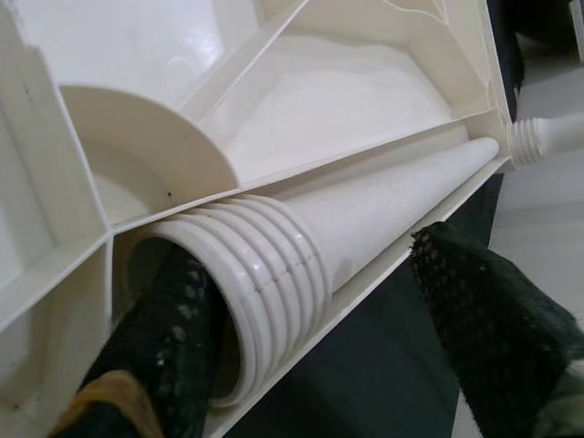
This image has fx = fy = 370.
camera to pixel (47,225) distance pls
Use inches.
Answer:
The depth is 3.1 in.
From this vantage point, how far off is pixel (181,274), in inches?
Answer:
About 2.6 in.
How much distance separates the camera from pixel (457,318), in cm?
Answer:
7.6 cm, roughly.
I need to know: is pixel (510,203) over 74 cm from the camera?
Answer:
no
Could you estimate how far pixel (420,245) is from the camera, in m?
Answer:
About 0.092 m.
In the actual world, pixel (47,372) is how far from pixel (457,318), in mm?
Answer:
I'd say 91 mm.
